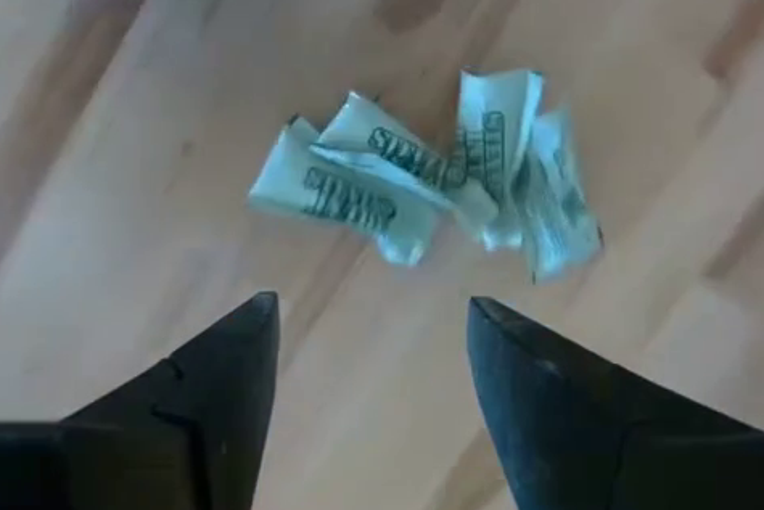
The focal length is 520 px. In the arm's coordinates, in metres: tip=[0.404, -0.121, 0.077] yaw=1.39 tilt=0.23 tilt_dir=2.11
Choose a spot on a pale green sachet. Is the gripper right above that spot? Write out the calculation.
Pale green sachet: at (306, 187)
Where the gripper would land: (326, 248)
Error right in the image ≈ -0.007 m
Error up in the image ≈ 0.022 m
Image right, in the arm's axes = (cos(yaw), sin(yaw)) = (cos(1.39), sin(1.39)) = (0.180, 0.984)
Image up, in the arm's axes = (-sin(yaw), cos(yaw)) = (-0.984, 0.180)
Move = error right · image right + error up · image up = -0.007 · (0.180, 0.984) + 0.022 · (-0.984, 0.180) = (-0.023, -0.003) m
New position = tip + move = (0.404, -0.121) + (-0.023, -0.003) = (0.381, -0.124) m
Distance to move = √((-0.023)² + (-0.003)²) = 0.023 m
Lined up (within 0.02 m)? 0.023 ≥ 0.02, so no
